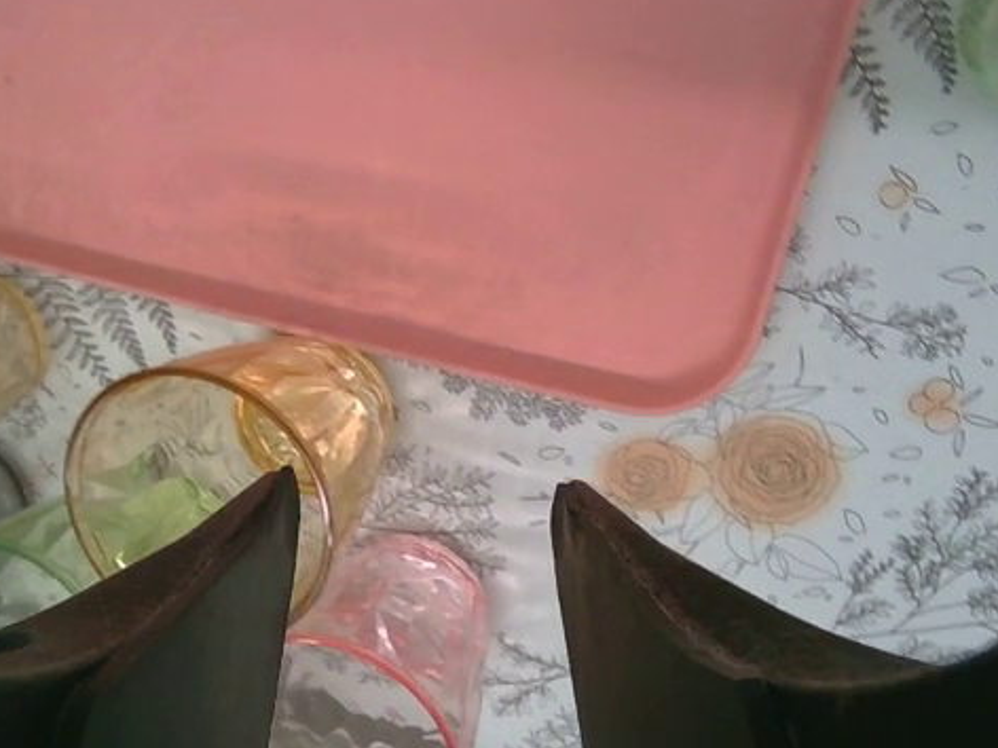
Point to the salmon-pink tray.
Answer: column 387, row 98
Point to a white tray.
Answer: white tray not found
